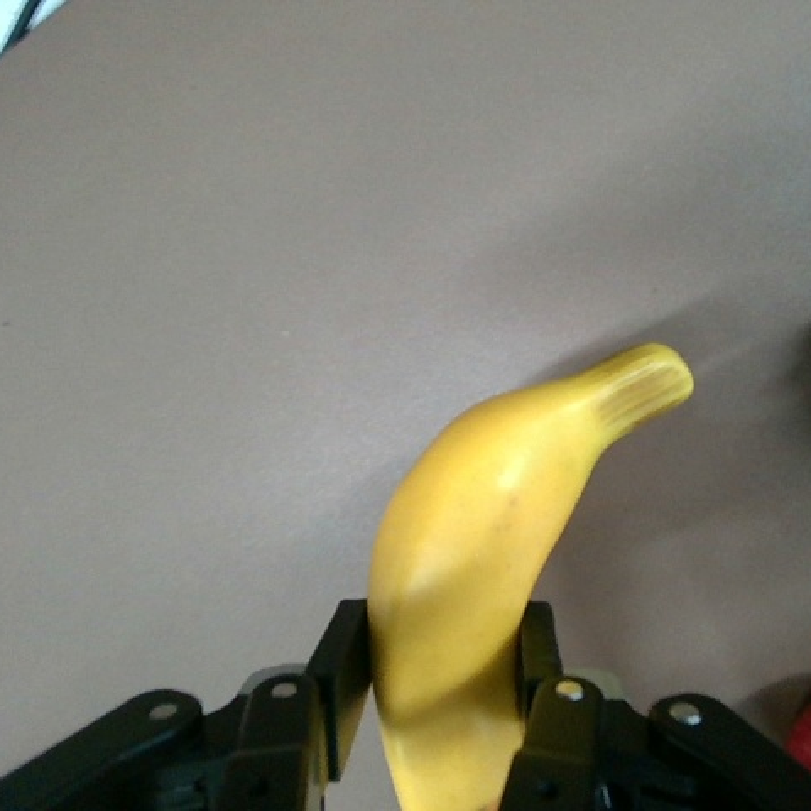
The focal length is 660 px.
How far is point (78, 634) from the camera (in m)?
0.270
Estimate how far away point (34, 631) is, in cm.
27.4
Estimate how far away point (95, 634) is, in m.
0.269
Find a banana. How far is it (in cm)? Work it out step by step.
Location: (475, 516)
Edge pixels: (389, 766), (574, 375)
Size in pixels = sqrt((574 - 389)^2 + (766 - 375)^2) = 433 px
Real size: about 9.8 cm
Depth = focal length * real size / size in pixels = 660 * 9.8 / 433 = 14.9 cm
